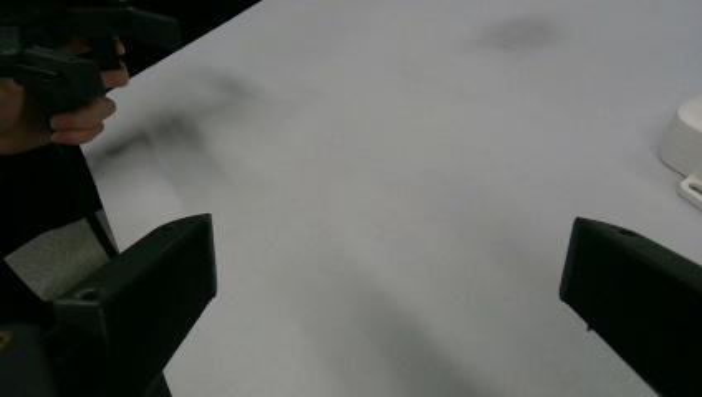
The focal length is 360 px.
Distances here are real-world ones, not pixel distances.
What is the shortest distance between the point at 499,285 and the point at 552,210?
50mm

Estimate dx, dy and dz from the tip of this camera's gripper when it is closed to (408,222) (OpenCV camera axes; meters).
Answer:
(0.024, 0.007, 0.093)

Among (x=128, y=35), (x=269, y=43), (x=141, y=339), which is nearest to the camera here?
(x=141, y=339)

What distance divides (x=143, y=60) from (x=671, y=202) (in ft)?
2.08

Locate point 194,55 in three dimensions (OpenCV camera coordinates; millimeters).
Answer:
(-211, -193, 484)

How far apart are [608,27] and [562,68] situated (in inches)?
2.24

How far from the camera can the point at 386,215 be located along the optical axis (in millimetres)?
213

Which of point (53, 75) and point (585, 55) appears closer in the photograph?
point (53, 75)

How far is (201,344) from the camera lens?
197mm

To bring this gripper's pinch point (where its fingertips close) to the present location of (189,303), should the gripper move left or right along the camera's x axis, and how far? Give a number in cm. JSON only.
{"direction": "left", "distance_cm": 4.4}

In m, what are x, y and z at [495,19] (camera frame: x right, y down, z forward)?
(0.127, -0.157, 0.313)

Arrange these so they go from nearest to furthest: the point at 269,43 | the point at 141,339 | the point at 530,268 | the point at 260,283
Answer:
the point at 141,339 → the point at 530,268 → the point at 260,283 → the point at 269,43

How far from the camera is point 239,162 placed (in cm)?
29.4

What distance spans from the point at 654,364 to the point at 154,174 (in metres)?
0.35

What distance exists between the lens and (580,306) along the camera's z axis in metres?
0.09

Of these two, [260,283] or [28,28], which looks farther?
[28,28]

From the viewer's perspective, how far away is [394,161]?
0.787 feet

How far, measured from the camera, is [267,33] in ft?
1.49

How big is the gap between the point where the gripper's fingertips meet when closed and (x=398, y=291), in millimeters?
81

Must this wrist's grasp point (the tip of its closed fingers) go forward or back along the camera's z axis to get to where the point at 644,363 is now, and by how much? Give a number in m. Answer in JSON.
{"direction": "back", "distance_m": 0.042}

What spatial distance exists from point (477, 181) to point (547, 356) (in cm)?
9.8

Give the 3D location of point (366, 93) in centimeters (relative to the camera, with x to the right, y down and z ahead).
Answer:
(1.4, -8.7, 30.0)

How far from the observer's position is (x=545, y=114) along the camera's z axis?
0.738ft

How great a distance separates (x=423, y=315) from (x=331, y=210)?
0.09 metres

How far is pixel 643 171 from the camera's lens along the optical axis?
0.18 meters

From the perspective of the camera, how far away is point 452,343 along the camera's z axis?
158mm

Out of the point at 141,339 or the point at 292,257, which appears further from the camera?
the point at 292,257
